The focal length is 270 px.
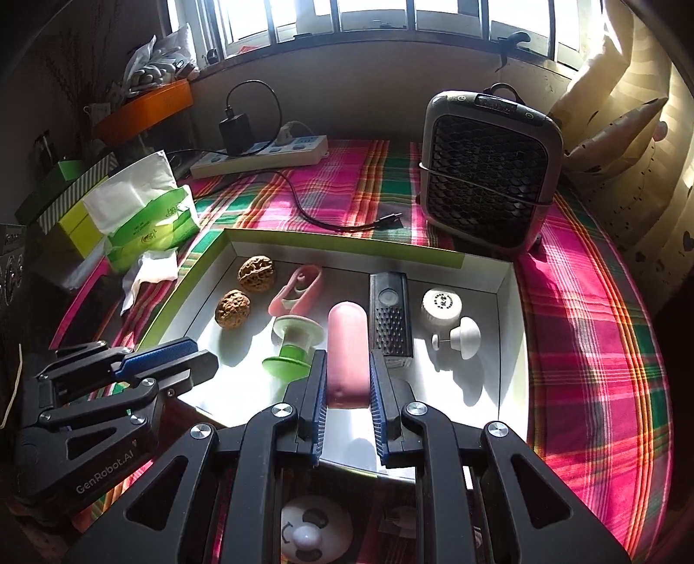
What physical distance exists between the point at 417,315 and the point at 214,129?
0.632 m

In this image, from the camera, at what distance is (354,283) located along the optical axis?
208mm

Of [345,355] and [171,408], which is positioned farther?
[171,408]

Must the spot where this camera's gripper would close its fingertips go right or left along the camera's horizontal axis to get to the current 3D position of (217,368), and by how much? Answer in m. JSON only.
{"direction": "left", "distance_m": 0.077}

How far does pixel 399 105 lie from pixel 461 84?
128 mm

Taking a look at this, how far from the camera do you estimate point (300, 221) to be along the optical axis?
0.884 feet

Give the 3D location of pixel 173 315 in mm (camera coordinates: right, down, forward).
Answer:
(-131, 19, 175)

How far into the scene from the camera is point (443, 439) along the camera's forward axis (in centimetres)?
6.3

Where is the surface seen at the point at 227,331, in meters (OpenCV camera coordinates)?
(-0.089, 0.031, 0.189)

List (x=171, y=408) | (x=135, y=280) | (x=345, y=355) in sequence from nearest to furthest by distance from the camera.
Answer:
(x=345, y=355) → (x=171, y=408) → (x=135, y=280)

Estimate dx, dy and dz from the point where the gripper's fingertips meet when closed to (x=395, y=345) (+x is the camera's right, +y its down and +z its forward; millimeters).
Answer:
(28, -5, 19)

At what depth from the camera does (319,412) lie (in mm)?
80

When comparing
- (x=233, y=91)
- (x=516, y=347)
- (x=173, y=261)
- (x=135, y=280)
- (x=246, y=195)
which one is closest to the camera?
(x=516, y=347)

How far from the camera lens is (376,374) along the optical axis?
0.324ft

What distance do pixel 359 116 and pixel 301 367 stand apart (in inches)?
19.17

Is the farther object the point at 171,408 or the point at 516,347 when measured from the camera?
the point at 171,408

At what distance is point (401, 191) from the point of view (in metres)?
0.296

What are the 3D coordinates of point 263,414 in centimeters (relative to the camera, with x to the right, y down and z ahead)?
(-2.5, 3.9, 7.5)

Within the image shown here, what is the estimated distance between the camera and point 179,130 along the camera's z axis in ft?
1.524

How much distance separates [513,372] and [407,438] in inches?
3.91

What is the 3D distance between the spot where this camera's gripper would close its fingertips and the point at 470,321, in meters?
0.080

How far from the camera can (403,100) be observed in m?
0.395

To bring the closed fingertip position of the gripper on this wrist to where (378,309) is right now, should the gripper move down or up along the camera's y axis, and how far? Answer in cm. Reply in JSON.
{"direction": "up", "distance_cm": 2.5}

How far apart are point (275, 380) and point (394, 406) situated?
0.344ft

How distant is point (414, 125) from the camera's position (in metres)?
0.426

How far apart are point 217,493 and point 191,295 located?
0.173 meters
